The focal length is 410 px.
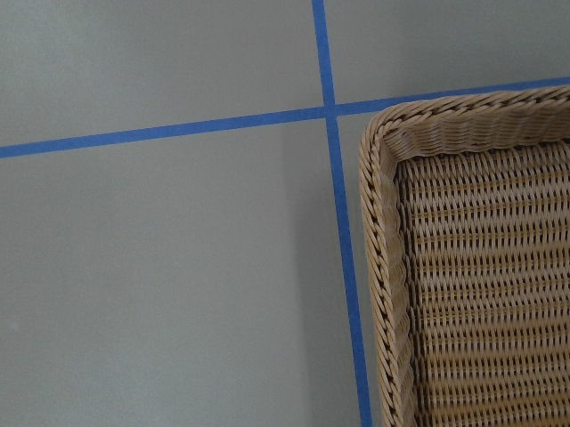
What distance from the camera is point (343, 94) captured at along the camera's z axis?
0.361 meters

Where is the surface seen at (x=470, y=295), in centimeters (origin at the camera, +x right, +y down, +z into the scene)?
(15.2, 6.6, 33.9)

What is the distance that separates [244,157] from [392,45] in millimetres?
161

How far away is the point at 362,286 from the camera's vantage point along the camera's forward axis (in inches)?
14.15

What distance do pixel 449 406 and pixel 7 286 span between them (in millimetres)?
398

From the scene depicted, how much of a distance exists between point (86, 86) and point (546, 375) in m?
0.462

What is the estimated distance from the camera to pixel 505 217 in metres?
0.341

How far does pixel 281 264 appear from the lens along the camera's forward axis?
36.3 centimetres

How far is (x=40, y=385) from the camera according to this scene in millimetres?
373

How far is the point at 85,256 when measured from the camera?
0.370 meters

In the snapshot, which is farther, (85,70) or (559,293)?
(85,70)

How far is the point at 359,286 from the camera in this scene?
36.0 centimetres

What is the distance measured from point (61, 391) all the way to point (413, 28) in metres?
0.450

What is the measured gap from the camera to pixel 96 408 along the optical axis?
0.371 m

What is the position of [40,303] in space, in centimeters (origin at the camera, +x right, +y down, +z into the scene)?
(-22.1, 8.0, 37.2)

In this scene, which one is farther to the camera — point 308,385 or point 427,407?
point 308,385

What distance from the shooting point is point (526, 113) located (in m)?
0.296

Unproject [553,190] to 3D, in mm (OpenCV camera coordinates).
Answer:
(221, -20, 339)

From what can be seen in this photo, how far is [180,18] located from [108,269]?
233mm

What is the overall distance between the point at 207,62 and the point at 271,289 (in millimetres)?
208
